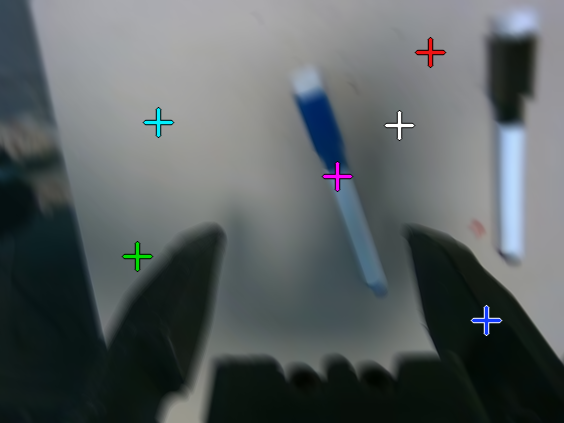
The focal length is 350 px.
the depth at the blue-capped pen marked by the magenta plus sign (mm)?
151 millimeters
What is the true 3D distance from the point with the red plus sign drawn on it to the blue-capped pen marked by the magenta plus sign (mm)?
58 millimeters
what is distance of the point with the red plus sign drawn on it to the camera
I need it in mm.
129 millimeters
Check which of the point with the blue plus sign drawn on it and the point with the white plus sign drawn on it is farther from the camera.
The point with the white plus sign drawn on it
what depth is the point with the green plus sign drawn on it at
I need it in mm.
168 millimeters
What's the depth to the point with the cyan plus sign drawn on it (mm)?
138 millimeters
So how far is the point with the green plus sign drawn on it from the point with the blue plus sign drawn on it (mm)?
147 millimeters
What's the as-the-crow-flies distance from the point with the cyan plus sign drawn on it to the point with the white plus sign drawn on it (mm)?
97 millimeters
